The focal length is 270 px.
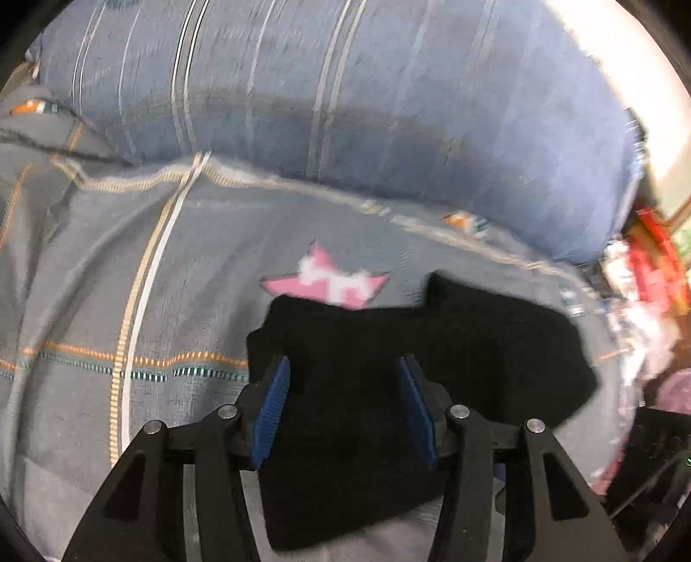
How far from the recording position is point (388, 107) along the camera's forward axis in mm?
237

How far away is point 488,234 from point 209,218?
38.9 centimetres

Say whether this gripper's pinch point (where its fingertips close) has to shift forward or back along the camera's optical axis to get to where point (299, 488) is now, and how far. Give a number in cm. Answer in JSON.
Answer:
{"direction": "back", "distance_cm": 2.3}

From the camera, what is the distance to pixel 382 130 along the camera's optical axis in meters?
0.257

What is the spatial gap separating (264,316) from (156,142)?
24.8cm

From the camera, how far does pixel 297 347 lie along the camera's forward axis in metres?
0.149

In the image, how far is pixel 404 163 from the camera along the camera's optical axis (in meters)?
0.294

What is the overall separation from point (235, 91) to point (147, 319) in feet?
0.748

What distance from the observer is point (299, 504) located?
0.339ft

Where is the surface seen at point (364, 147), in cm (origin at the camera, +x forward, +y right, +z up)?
(27.2, 2.3, 16.3)

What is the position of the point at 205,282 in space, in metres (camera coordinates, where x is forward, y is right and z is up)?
(0.176, -0.101, 0.006)

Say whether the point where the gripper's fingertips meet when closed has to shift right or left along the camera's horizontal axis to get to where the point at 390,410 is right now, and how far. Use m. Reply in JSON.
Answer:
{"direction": "right", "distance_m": 0.027}

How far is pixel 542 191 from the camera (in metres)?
0.331

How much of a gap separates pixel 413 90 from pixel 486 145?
12.8 centimetres

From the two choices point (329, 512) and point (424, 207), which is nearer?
point (329, 512)

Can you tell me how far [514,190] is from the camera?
0.331 metres

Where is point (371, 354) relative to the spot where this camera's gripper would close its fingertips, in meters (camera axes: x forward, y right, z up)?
(0.025, 0.017, -0.004)

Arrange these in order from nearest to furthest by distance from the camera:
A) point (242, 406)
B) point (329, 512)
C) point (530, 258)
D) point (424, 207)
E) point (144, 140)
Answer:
point (242, 406) < point (329, 512) < point (144, 140) < point (424, 207) < point (530, 258)

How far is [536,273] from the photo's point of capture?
1.165 ft

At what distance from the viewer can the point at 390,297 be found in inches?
8.58

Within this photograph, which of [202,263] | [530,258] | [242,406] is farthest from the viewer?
[530,258]

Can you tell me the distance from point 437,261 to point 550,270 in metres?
0.322

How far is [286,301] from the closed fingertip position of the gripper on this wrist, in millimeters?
59

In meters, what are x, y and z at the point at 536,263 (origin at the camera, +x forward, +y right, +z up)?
(0.381, 0.343, 0.049)

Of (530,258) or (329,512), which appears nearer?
(329,512)

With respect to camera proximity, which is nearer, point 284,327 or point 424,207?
point 284,327

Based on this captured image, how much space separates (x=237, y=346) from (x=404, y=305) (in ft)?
0.443
